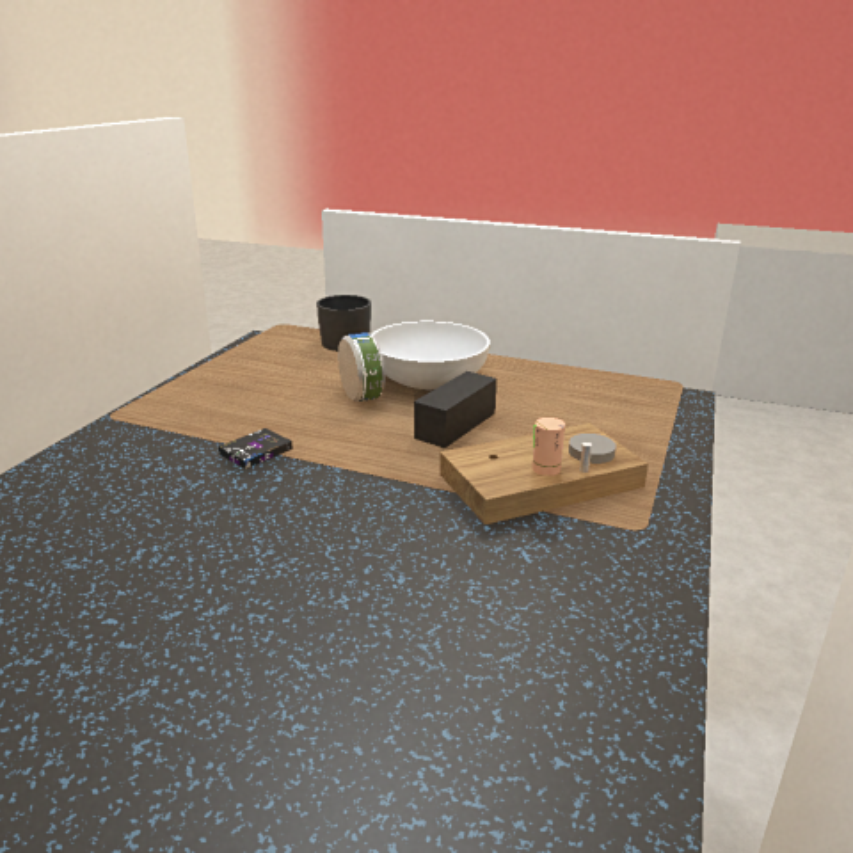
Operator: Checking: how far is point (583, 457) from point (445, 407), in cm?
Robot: 17.4
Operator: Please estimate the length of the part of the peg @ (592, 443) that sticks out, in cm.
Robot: 1.1
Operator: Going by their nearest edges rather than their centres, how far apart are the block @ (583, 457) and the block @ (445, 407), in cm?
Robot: 5.2
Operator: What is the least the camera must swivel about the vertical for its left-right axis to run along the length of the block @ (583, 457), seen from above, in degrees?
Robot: 23
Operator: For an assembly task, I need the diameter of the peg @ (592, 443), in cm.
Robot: 4.8
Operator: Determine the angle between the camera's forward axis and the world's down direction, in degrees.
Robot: 64
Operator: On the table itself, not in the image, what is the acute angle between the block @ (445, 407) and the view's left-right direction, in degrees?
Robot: 56
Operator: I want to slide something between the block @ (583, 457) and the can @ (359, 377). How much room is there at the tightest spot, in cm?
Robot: 18.1
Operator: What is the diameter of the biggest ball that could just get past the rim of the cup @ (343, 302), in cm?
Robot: 7.6
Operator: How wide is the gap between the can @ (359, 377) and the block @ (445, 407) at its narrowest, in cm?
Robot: 7.9
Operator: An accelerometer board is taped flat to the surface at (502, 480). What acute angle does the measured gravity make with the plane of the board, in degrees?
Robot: 90
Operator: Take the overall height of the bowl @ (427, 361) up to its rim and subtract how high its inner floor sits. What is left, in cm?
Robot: 5.7
